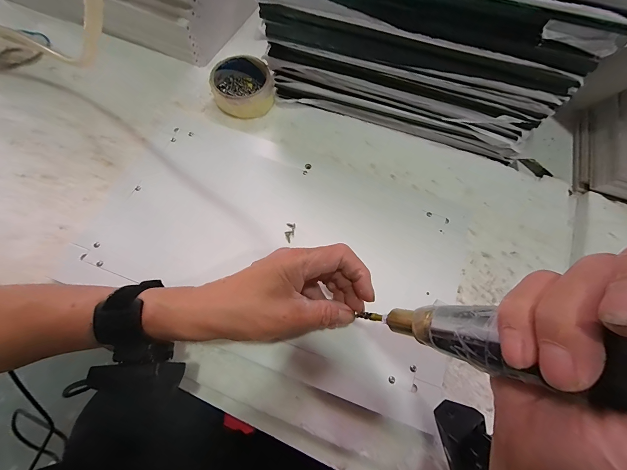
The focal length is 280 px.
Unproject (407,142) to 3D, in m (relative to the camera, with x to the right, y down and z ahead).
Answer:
(0.137, -0.135, 0.407)

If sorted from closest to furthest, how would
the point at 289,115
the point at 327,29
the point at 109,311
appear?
the point at 109,311, the point at 327,29, the point at 289,115

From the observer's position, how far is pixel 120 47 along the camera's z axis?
0.414 meters

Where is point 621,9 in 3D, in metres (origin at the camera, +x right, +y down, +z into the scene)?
(0.258, -0.189, 0.233)

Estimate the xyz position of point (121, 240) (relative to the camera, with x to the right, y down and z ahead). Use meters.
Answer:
(-0.225, 0.007, 0.328)

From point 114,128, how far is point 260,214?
234mm

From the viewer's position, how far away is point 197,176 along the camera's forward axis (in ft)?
1.196

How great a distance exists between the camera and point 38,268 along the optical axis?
12.39 inches

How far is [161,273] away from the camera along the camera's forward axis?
0.342 m

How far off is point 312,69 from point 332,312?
324 millimetres

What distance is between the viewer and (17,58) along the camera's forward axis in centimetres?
42.0

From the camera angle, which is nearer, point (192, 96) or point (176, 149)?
point (176, 149)

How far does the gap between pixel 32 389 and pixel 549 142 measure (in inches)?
33.63

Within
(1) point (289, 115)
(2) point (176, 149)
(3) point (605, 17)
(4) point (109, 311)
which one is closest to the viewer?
(4) point (109, 311)

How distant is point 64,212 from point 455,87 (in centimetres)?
49.9

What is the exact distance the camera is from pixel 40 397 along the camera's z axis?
0.406m

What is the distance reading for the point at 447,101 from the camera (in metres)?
0.349

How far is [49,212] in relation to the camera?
343mm

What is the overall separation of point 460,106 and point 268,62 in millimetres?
265

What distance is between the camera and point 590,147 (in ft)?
1.345

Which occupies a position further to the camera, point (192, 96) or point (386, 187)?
point (192, 96)

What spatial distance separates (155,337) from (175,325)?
0.028 meters

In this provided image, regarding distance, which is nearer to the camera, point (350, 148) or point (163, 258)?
point (163, 258)
